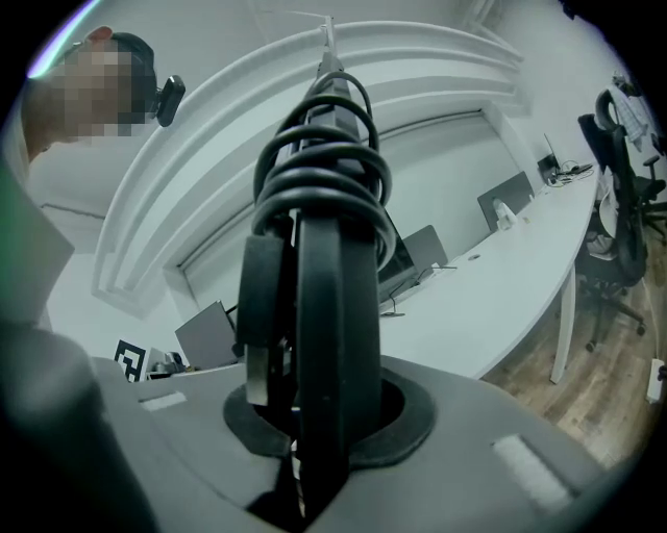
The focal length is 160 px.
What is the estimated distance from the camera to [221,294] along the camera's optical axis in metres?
1.154

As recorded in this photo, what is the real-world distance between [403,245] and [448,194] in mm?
835

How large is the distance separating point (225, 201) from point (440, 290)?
136.7 centimetres

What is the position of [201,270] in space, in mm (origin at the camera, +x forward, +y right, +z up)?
(1154, -1176, -20)

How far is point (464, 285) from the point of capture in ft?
1.715

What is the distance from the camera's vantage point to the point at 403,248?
2.103 ft

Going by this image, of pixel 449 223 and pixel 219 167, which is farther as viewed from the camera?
pixel 449 223

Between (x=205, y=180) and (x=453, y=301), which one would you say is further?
(x=205, y=180)

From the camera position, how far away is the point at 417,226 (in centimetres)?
103.9

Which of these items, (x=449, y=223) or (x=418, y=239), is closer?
(x=418, y=239)

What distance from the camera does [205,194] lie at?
890 mm

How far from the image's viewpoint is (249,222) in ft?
3.657

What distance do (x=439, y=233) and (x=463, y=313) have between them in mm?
830

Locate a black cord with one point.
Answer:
[319,167]

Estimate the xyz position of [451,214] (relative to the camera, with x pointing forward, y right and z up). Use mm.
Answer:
(1006, 893, 404)

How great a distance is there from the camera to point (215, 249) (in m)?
1.136

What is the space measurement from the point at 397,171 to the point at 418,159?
0.221 metres

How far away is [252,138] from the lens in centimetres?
77.5
